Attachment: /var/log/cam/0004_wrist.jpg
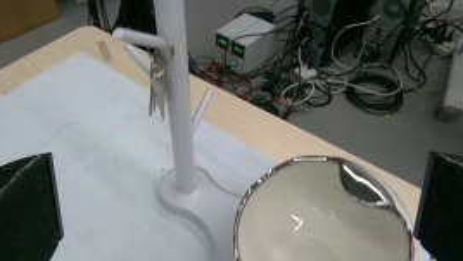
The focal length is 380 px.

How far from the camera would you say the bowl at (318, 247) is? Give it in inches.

About 13.0 inches

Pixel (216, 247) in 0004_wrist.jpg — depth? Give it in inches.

About 13.5 inches

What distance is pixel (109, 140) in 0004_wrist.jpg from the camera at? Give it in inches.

About 17.9 inches

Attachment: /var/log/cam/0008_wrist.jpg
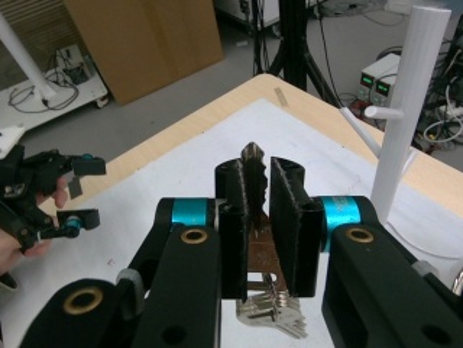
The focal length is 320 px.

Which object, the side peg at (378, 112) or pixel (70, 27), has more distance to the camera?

Pixel (70, 27)

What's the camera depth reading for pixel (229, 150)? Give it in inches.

About 20.4 inches

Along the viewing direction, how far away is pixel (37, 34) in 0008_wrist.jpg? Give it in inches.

About 79.2 inches

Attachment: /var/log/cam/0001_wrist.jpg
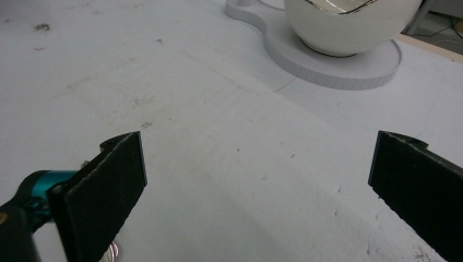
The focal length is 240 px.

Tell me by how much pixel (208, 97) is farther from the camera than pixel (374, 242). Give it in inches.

About 3.3 inches

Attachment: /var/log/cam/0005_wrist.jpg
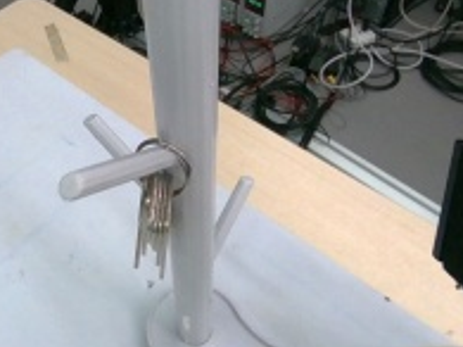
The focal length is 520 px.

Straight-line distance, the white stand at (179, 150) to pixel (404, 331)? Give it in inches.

About 9.2 inches

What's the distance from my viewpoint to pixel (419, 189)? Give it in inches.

About 48.9 inches

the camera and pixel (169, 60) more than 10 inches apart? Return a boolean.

False

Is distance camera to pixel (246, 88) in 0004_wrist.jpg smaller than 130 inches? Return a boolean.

True

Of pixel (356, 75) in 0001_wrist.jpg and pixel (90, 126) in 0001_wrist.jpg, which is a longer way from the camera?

Pixel (356, 75) in 0001_wrist.jpg

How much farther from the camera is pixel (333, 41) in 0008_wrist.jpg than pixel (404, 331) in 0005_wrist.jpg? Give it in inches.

66.5 inches

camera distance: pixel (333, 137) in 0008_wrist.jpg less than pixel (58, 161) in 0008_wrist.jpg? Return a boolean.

False

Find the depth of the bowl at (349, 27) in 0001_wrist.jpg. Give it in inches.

About 8.7 inches

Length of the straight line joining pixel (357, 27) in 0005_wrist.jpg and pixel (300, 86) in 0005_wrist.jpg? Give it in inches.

About 10.8 inches

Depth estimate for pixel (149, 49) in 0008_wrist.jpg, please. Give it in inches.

About 70.7 inches

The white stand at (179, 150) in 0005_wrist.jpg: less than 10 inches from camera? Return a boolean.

True

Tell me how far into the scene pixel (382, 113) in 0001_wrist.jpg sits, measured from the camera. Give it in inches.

About 9.2 inches

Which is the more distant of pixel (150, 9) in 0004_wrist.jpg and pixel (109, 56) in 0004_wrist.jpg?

Pixel (150, 9) in 0004_wrist.jpg

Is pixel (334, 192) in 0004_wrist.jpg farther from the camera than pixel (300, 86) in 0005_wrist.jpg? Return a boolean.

False

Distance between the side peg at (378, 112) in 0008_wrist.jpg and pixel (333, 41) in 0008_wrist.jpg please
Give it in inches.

About 81.6 inches

